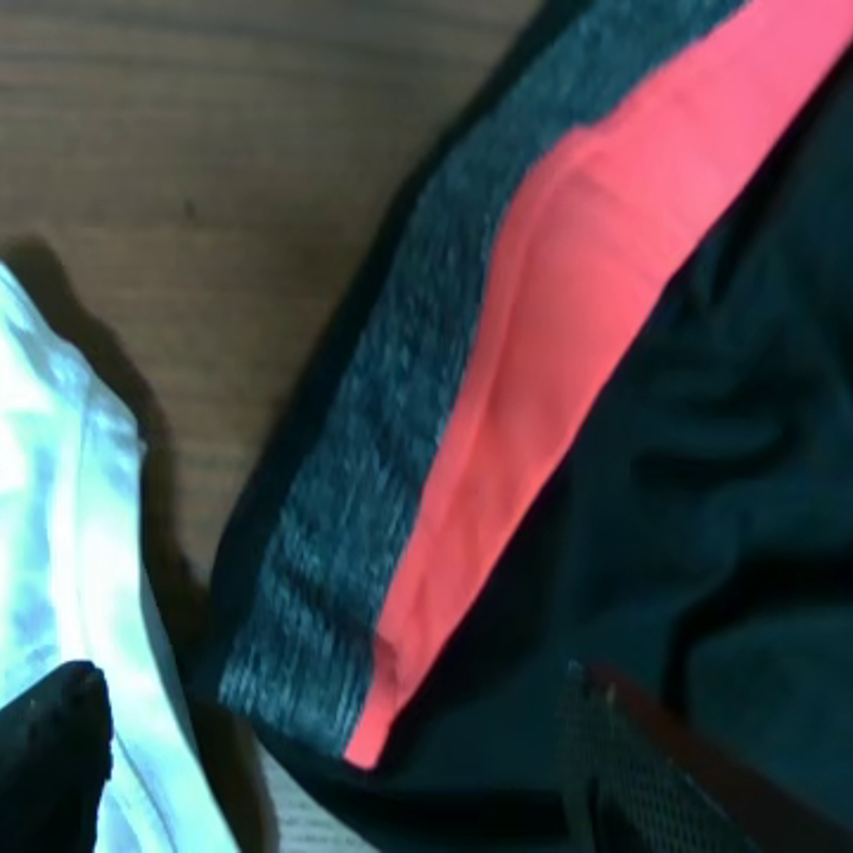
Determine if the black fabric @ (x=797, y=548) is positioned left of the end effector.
No
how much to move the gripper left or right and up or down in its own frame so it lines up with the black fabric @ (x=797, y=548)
Move the gripper 5.3 in right and 2.2 in down.
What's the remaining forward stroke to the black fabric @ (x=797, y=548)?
That'd be 4.4 in.
